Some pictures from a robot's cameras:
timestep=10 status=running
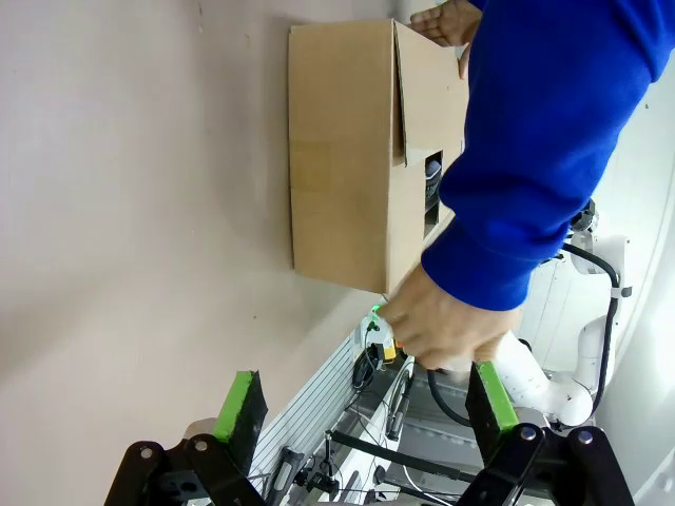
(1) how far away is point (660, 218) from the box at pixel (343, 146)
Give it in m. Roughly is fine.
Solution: 2.91 meters.
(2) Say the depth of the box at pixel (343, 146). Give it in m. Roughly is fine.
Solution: 0.31 meters.
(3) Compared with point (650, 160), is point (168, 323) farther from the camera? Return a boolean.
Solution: False
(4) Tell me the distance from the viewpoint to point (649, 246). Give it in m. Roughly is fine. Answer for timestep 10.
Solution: 2.16 meters.
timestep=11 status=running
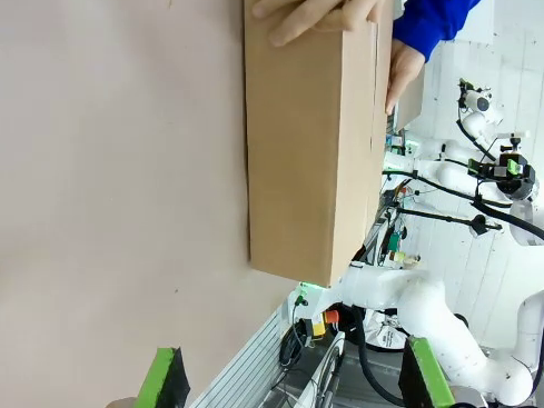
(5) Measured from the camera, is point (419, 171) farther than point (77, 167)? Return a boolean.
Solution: True
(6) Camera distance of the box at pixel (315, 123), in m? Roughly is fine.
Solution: 0.38 meters.
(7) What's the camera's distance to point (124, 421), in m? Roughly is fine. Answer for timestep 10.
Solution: 0.23 meters.
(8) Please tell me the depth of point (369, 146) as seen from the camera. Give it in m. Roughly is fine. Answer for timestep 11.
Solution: 0.50 meters.
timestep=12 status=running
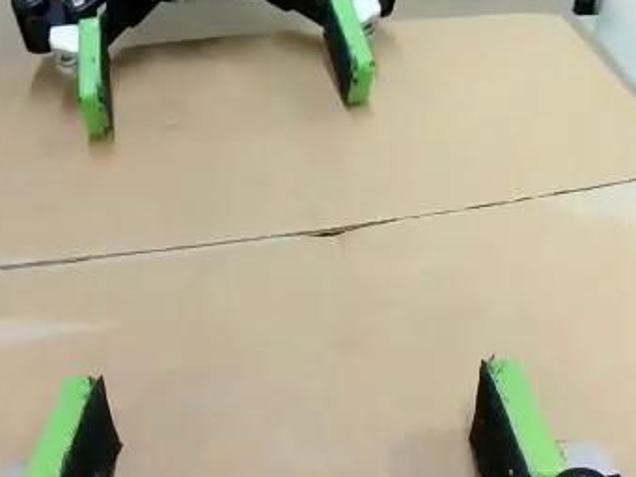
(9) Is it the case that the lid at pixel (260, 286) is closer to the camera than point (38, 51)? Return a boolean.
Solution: True
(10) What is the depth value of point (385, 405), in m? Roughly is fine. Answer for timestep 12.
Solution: 0.15 meters.
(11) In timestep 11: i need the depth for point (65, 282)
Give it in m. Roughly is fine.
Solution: 0.24 meters.
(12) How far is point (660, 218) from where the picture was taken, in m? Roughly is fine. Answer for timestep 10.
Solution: 2.05 meters.
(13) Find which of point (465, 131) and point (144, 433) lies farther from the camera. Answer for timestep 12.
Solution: Point (465, 131).
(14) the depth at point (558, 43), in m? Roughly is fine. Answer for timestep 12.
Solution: 0.27 meters.
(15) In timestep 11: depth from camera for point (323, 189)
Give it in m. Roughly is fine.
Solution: 0.40 meters.
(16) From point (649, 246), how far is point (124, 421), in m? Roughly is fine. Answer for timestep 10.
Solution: 3.14 meters.
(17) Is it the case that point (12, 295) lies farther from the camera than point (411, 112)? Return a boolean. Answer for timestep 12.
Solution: False
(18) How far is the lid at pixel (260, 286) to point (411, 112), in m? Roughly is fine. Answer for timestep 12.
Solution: 0.10 meters.
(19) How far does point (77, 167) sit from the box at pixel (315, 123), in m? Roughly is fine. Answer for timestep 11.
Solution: 0.22 meters.
